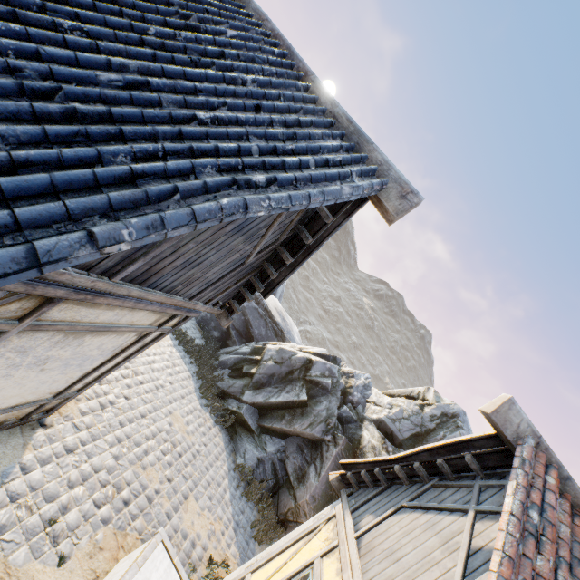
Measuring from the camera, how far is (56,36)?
1.98 metres

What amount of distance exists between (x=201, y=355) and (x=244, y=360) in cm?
179

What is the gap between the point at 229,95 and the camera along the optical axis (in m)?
2.66

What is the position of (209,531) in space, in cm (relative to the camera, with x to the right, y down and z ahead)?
(-175, 527, 633)

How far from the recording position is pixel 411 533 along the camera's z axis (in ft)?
12.3

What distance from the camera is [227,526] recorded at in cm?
696

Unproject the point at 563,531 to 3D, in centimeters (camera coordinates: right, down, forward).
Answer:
(281, 248, 298)

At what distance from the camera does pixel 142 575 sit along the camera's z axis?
3746mm

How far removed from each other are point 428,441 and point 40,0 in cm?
1247

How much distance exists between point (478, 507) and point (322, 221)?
156 inches

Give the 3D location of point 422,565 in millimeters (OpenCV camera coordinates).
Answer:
(1493, 3104, 3262)

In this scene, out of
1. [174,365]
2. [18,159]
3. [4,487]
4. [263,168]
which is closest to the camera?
[18,159]

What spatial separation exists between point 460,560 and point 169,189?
4.42m

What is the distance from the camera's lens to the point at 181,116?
218cm

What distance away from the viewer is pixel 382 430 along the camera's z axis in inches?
402

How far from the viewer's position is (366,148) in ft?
10.9

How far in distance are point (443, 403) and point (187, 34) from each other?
41.1ft

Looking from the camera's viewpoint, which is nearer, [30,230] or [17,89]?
[30,230]

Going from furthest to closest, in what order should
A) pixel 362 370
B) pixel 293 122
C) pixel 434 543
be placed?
pixel 362 370, pixel 434 543, pixel 293 122

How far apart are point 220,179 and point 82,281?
136 centimetres

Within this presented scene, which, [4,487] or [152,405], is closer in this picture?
[4,487]

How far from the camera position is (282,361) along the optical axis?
451 inches

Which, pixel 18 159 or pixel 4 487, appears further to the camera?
pixel 4 487
